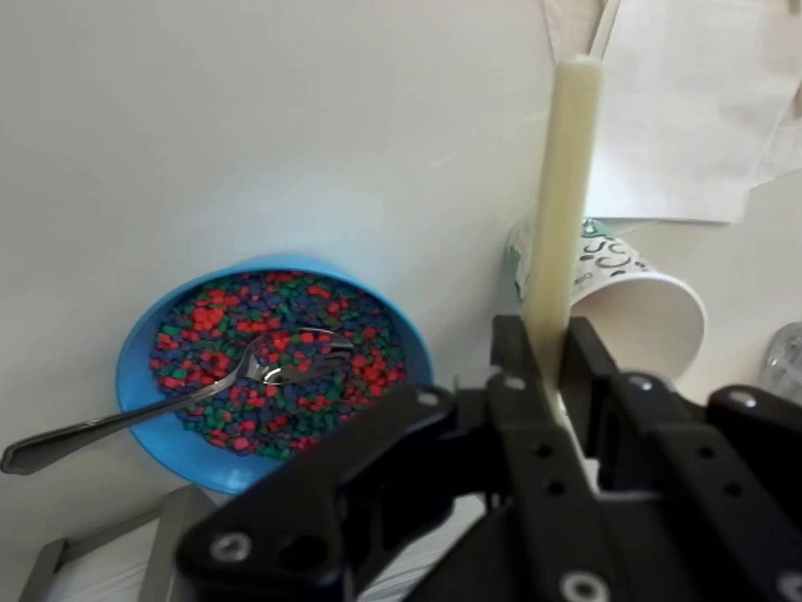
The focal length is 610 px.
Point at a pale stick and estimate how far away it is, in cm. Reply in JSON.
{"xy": [568, 184], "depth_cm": 14.3}
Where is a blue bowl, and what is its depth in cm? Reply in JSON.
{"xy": [221, 471], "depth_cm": 39.3}
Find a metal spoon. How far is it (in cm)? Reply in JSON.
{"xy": [246, 369], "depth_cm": 37.0}
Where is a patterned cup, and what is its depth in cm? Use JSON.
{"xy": [632, 309], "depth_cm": 35.9}
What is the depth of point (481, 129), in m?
0.348
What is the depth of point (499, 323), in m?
0.163
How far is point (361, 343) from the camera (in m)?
0.382
